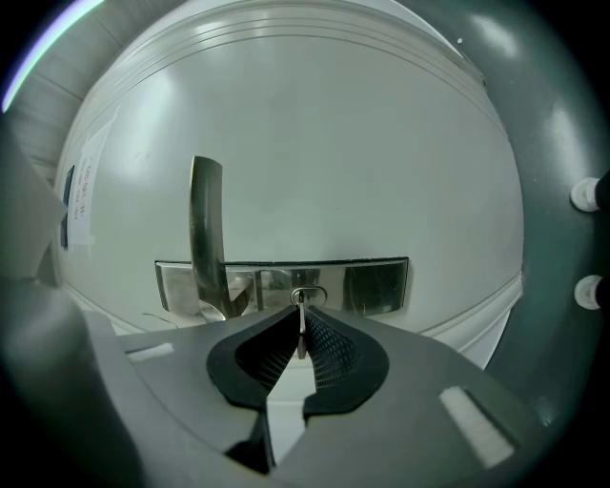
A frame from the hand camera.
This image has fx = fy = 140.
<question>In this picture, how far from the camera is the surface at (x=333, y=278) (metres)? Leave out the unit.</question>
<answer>0.149</answer>
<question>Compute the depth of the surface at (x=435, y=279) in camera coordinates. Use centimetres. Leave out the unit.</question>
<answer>16.9</answer>
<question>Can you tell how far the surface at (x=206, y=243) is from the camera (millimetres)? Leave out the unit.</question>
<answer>89</answer>
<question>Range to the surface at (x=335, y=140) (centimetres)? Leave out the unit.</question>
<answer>15.0</answer>
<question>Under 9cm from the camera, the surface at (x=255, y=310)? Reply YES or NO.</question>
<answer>NO</answer>
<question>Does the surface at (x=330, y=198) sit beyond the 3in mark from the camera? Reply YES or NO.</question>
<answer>YES</answer>
